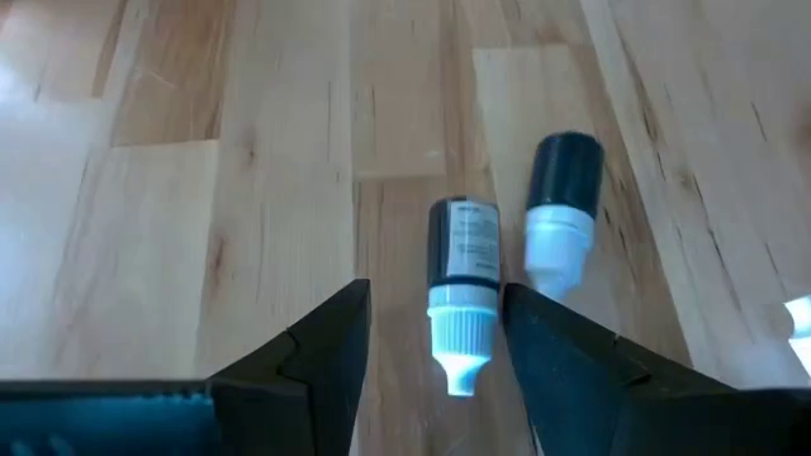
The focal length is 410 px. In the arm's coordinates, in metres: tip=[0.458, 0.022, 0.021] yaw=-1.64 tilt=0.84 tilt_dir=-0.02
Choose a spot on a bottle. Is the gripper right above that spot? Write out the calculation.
Bottle: pixel (463, 223)
Going straight down, the gripper lands at: (446, 302)
Offset right in the picture ≈ 0.005 m
Offset up in the picture ≈ 0.014 m
Picture right, in the arm's axes = (cos(yaw), sin(yaw)) = (cos(-1.64), sin(-1.64)) = (-0.069, -0.998)
Picture up, in the arm's axes = (-sin(yaw), cos(yaw)) = (0.998, -0.069)
Move = offset right * picture right + offset up * picture up = 0.005 * (-0.069, -0.998) + 0.014 * (0.998, -0.069) = (0.014, -0.006) m
Goal = tip + move = (0.458, 0.022) + (0.014, -0.006) = (0.472, 0.016) m
Length of the move = sqrt(0.014^2 + (-0.006)^2) = 0.015 m
Lined up (within 0.02 m)? 0.015 < 0.02, so yes
